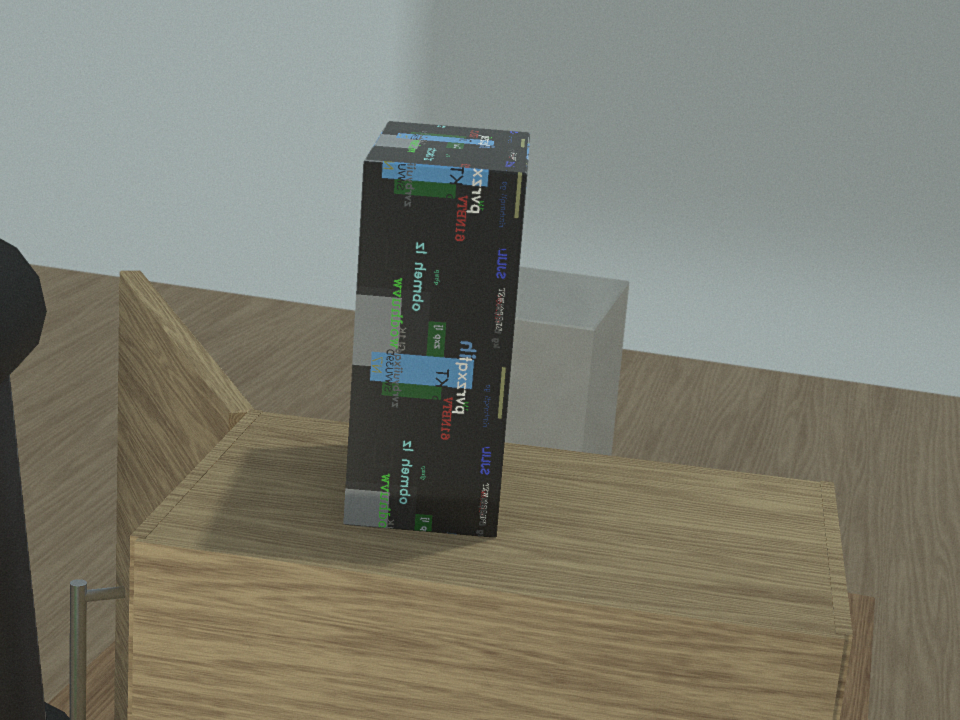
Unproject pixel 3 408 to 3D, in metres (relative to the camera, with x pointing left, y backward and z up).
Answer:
(0.312, -1.081, -0.032)

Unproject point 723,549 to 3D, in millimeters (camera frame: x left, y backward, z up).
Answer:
(-102, -694, -80)

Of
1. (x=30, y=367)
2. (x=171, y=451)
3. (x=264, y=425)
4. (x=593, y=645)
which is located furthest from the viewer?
(x=30, y=367)

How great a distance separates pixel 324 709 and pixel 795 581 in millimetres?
197

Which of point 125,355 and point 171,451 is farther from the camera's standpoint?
point 125,355

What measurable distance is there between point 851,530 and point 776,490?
3170 mm

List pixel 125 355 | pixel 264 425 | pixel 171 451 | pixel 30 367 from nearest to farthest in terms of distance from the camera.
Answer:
pixel 264 425 < pixel 171 451 < pixel 125 355 < pixel 30 367

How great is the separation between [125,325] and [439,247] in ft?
1.463

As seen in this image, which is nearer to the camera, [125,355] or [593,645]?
[593,645]

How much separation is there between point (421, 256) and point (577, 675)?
0.575 ft

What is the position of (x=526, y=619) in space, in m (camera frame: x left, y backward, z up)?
(-0.018, -0.639, -0.101)

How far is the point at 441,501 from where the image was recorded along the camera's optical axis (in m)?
0.683

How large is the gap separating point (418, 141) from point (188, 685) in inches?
9.59

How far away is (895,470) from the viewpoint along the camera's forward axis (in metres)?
4.250

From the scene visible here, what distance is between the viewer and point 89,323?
16.269ft

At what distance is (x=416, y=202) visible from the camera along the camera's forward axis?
647 mm

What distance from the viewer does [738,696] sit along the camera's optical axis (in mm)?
634

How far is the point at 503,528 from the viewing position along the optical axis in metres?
0.698

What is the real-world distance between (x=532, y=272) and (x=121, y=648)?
2848mm

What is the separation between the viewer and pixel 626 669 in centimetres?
63.8

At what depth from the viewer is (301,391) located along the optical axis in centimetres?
449.8

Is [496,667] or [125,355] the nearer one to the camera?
[496,667]

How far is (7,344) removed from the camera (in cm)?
104.6
